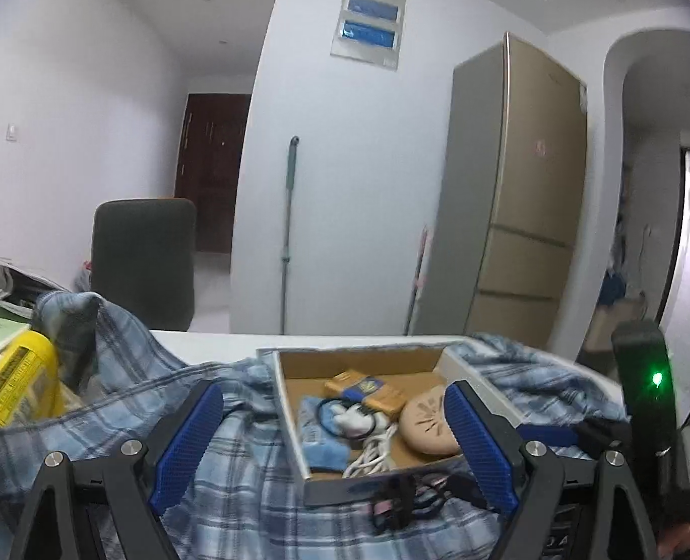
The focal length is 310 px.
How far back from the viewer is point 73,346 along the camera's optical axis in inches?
7.28

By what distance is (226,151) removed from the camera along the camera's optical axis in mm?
3515

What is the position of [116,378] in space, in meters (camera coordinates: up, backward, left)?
(-0.075, -0.186, 0.180)

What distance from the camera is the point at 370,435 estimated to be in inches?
9.67

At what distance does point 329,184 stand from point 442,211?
551 millimetres

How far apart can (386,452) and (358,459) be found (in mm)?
26

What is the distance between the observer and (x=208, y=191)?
3613 mm

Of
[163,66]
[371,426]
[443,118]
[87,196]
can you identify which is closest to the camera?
[371,426]

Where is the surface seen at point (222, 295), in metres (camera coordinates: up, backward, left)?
(-0.142, -2.778, 1.159)

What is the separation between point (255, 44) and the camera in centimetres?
238.0

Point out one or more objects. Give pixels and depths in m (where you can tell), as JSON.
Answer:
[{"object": "yellow bottle", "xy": [16, 387]}, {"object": "fridge", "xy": [515, 200], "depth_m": 1.007}, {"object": "box", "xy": [290, 421], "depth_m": 0.233}]

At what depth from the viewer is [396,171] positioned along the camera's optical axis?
4.607 ft

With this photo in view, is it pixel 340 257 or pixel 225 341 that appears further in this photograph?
pixel 340 257

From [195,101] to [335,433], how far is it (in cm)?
437.3

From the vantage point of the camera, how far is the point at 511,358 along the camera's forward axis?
44.0cm

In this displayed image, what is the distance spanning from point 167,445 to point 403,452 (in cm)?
25.7

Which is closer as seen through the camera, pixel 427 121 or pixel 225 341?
pixel 225 341

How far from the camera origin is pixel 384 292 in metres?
1.560
